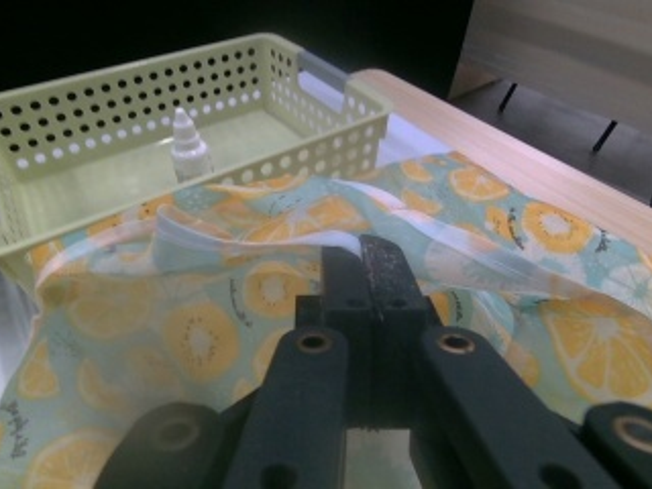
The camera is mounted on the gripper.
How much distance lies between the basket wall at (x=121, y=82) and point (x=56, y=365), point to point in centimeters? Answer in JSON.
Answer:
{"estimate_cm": 31.3}
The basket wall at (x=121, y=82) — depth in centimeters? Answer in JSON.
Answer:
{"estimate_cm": 41.4}
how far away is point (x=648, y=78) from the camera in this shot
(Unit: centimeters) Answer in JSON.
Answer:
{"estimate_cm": 123.6}
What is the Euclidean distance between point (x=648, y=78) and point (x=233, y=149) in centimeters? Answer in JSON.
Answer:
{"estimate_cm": 131.6}
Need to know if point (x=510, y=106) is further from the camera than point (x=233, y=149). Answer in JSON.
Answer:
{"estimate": true}
